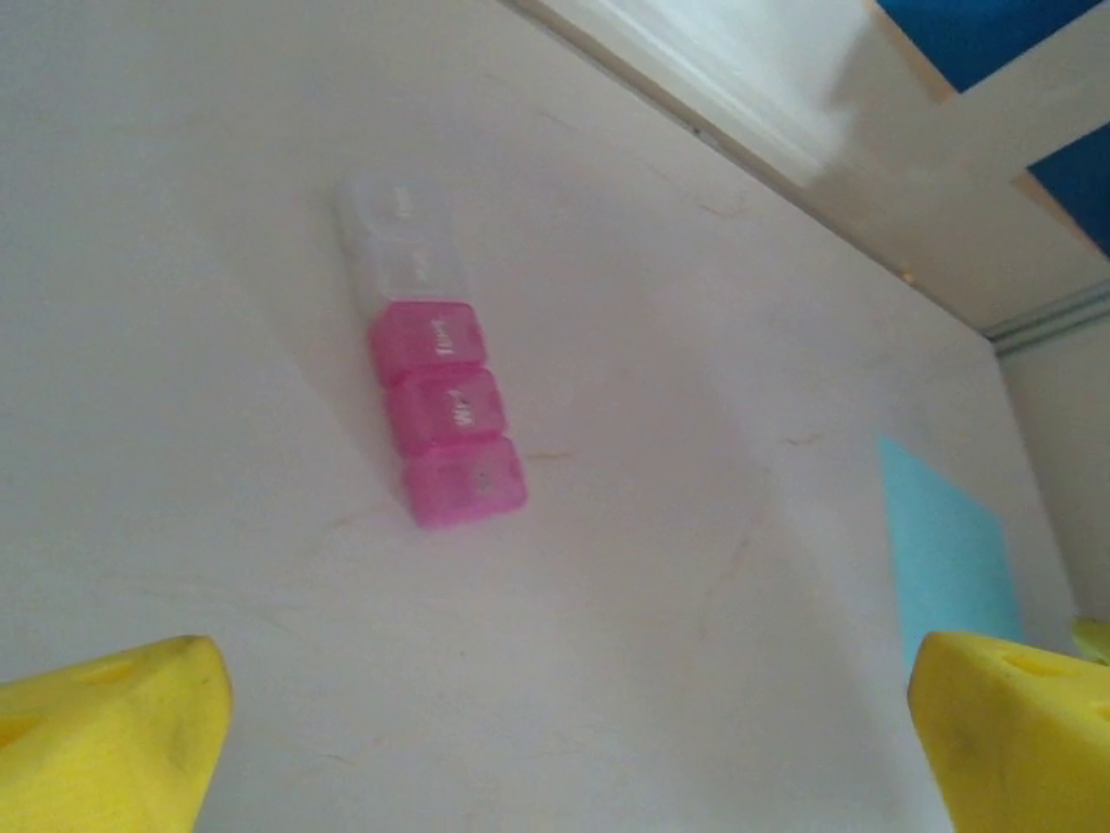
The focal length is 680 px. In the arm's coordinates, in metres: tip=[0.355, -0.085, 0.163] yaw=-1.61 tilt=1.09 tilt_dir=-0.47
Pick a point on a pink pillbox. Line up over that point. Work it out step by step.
Pink pillbox: at (434, 408)
Going straight down, the gripper lands at: (248, 727)
Gap right in the picture ≈ 0.037 m
Gap up in the picture ≈ 0.107 m
Picture right, in the arm's axes = (cos(yaw), sin(yaw)) = (cos(-1.61), sin(-1.61)) = (-0.039, -0.999)
Picture up, in the arm's axes = (-sin(yaw), cos(yaw)) = (0.999, -0.039)
Move = gap right × picture right + gap up × picture up = 0.037 × (-0.039, -0.999) + 0.107 × (0.999, -0.039) = (0.105, -0.041) m
Goal = tip + move = (0.355, -0.085) + (0.105, -0.041) = (0.460, -0.126) m
Length of the move = √(0.105² + (-0.041)²) = 0.113 m
Lined up before the move (within 0.02 m)? 0.113 ≥ 0.02, so no
